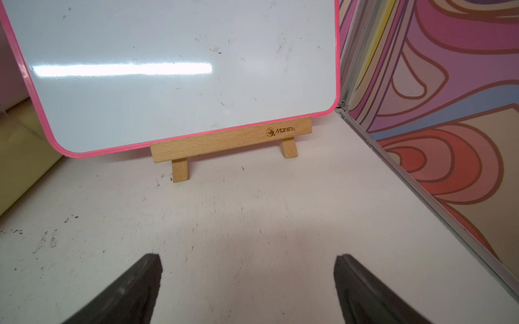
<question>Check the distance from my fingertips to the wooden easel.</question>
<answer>roughly 0.15 m</answer>
